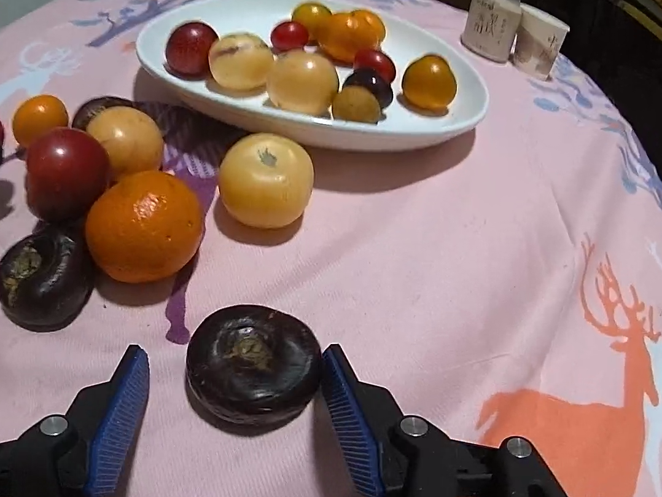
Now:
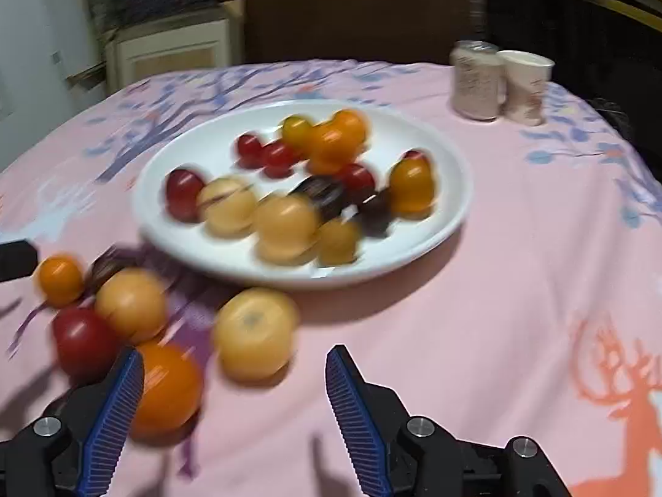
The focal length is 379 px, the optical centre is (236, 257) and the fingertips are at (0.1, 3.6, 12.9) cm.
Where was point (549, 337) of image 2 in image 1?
[563, 247]
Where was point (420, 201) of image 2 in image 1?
[438, 98]
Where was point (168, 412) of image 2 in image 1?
[160, 254]
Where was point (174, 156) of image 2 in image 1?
[179, 20]
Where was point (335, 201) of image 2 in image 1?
[353, 75]
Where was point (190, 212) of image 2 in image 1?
[197, 64]
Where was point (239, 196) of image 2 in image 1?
[253, 52]
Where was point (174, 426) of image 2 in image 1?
[166, 273]
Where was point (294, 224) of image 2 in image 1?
[314, 78]
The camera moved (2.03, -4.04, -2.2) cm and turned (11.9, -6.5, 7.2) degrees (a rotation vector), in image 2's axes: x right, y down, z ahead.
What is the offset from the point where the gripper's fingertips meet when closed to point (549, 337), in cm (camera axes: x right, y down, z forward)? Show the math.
Match in image 1: (563, 247)
Lens distortion: too large to triangulate
Depth by eye: about 14.6 cm
Right of the camera: about 16.5 cm
Down from the camera: about 4.3 cm
Offset = (right, down, depth) - fingertips = (16.5, 4.3, 14.6) - (0.1, 3.6, 12.9) = (16.4, 0.7, 1.7) cm
Is that point where the fingertips would close? no
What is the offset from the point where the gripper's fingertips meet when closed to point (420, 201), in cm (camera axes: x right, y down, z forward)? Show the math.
Match in image 1: (438, 98)
Lens distortion: too large to triangulate
Depth by eye: about 23.3 cm
Right of the camera: about 12.5 cm
Down from the camera: about -3.8 cm
Offset = (right, down, depth) - fingertips = (12.5, -3.8, 23.3) - (0.1, 3.6, 12.9) = (12.4, -7.4, 10.4) cm
Is that point where the fingertips would close? no
